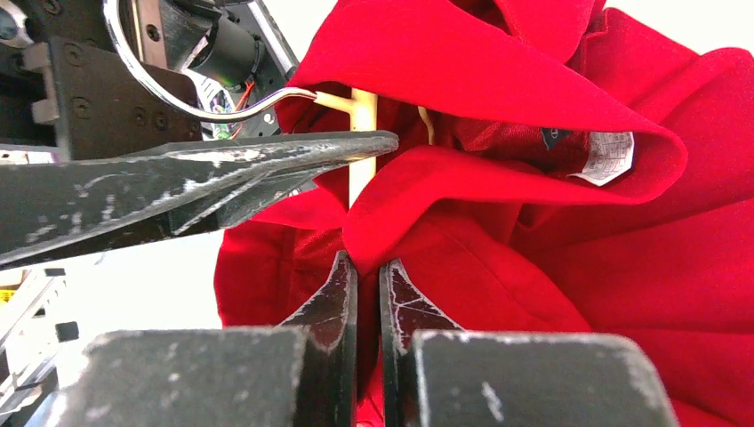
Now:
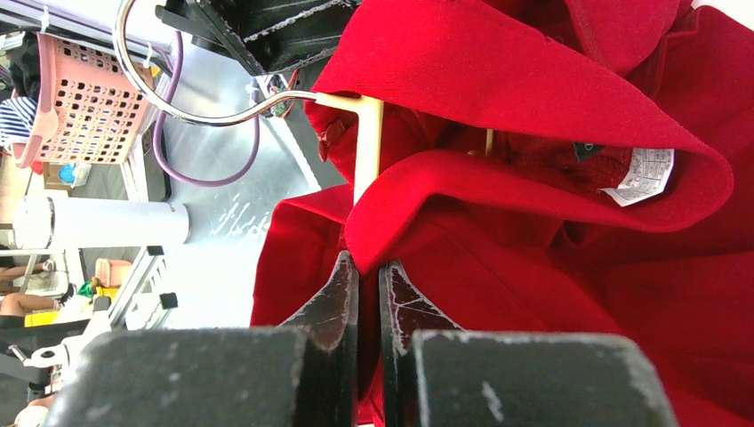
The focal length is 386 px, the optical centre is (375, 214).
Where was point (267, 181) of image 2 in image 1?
hidden
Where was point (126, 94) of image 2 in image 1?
hidden
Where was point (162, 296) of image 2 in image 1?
[59, 326]
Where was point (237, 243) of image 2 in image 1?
[161, 274]
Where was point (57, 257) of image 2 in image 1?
out of view
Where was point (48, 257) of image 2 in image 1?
out of view
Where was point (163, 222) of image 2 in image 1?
hidden
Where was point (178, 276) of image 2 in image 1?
[82, 302]
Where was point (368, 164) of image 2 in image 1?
moved
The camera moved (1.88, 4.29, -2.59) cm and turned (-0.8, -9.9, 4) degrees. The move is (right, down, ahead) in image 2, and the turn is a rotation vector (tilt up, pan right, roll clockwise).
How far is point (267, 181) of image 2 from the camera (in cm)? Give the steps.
Same point in image 1: hidden, so can't triangulate
Depth ~ 50.4 cm
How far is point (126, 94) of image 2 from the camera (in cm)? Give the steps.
Same point in image 1: hidden, so can't triangulate
Depth ~ 70.9 cm
